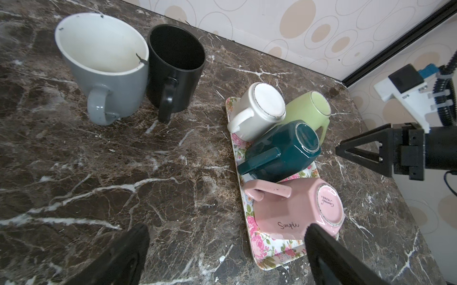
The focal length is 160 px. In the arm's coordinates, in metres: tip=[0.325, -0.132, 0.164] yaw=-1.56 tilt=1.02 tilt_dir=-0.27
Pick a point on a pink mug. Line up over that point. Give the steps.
Pink mug: at (299, 202)
Going straight down, the gripper lands at: (177, 235)
Error right in the image ~ 0.128 m
Error up in the image ~ 0.034 m
Image right, in the arm's axes = (cos(yaw), sin(yaw)) = (cos(-1.56), sin(-1.56)) = (0.011, -1.000)
Image up, in the arm's axes = (-sin(yaw), cos(yaw)) = (1.000, 0.011)
Move = error right * image right + error up * image up = 0.128 * (0.011, -1.000) + 0.034 * (1.000, 0.011) = (0.035, -0.128) m
New position = tip + move = (0.325, -0.132) + (0.035, -0.128) = (0.360, -0.260) m
Length of the move = sqrt(0.035**2 + (-0.128)**2) = 0.133 m
Lined up to begin with (within 0.02 m)? 0.133 >= 0.02, so no
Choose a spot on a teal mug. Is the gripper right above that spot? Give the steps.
Teal mug: at (286, 149)
Going straight down, the gripper lands at: (177, 235)
Error right in the image ~ 0.121 m
Error up in the image ~ 0.100 m
Image right, in the arm's axes = (cos(yaw), sin(yaw)) = (cos(-1.56), sin(-1.56)) = (0.011, -1.000)
Image up, in the arm's axes = (-sin(yaw), cos(yaw)) = (1.000, 0.011)
Move = error right * image right + error up * image up = 0.121 * (0.011, -1.000) + 0.100 * (1.000, 0.011) = (0.101, -0.120) m
New position = tip + move = (0.325, -0.132) + (0.101, -0.120) = (0.426, -0.252) m
Length of the move = sqrt(0.101**2 + (-0.120)**2) = 0.157 m
Lined up (within 0.02 m)? 0.157 >= 0.02, so no
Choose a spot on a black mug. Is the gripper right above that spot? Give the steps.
Black mug: at (176, 50)
Going straight down, the gripper lands at: (177, 235)
Error right in the image ~ -0.048 m
Error up in the image ~ 0.250 m
Image right, in the arm's axes = (cos(yaw), sin(yaw)) = (cos(-1.56), sin(-1.56)) = (0.011, -1.000)
Image up, in the arm's axes = (-sin(yaw), cos(yaw)) = (1.000, 0.011)
Move = error right * image right + error up * image up = -0.048 * (0.011, -1.000) + 0.250 * (1.000, 0.011) = (0.249, 0.051) m
New position = tip + move = (0.325, -0.132) + (0.249, 0.051) = (0.574, -0.081) m
Length of the move = sqrt(0.249**2 + 0.051**2) = 0.254 m
Lined up (within 0.02 m)? 0.254 >= 0.02, so no
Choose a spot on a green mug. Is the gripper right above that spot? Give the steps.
Green mug: at (308, 108)
Going straight down, the gripper lands at: (177, 235)
Error right in the image ~ 0.199 m
Error up in the image ~ 0.198 m
Image right, in the arm's axes = (cos(yaw), sin(yaw)) = (cos(-1.56), sin(-1.56)) = (0.011, -1.000)
Image up, in the arm's axes = (-sin(yaw), cos(yaw)) = (1.000, 0.011)
Move = error right * image right + error up * image up = 0.199 * (0.011, -1.000) + 0.198 * (1.000, 0.011) = (0.200, -0.197) m
New position = tip + move = (0.325, -0.132) + (0.200, -0.197) = (0.525, -0.329) m
Length of the move = sqrt(0.200**2 + (-0.197)**2) = 0.281 m
Lined up (within 0.02 m)? 0.281 >= 0.02, so no
